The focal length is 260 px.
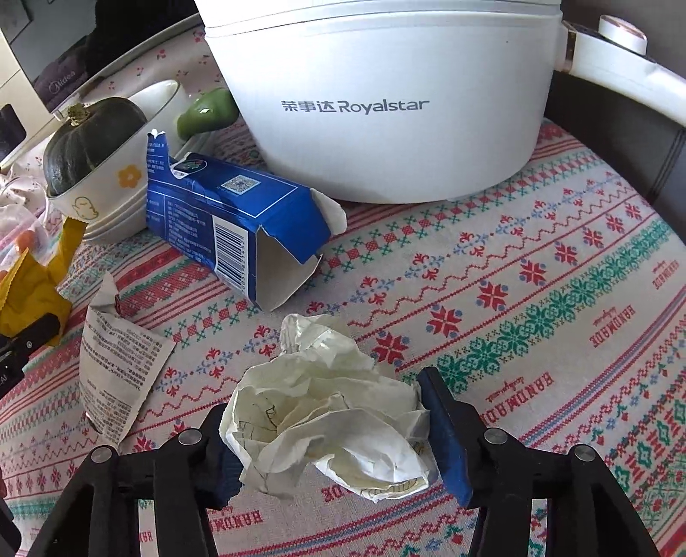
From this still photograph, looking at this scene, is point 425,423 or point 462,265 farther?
point 462,265

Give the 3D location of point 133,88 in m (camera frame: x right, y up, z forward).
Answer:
(-0.249, 0.235, 0.246)

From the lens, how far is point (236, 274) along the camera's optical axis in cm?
14.5

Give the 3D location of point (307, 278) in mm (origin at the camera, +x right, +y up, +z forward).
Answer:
(-18, 4, 149)

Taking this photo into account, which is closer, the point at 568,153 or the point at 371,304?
the point at 371,304

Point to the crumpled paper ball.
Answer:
(330, 411)

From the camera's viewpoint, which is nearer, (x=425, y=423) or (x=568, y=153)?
(x=425, y=423)

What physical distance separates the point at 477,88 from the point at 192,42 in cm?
32.4

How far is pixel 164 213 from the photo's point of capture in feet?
0.56

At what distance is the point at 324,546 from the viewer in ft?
0.31

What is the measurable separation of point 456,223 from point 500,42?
10.1 cm

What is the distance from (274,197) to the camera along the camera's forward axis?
0.14 m

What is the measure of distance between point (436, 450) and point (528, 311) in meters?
0.08

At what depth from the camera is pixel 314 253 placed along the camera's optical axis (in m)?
0.14

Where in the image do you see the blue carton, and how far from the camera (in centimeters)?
(240, 223), 12.9 centimeters

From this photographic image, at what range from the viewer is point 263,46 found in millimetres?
100

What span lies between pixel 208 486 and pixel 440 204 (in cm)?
17.4

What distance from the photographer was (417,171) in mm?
141

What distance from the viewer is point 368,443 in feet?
0.27
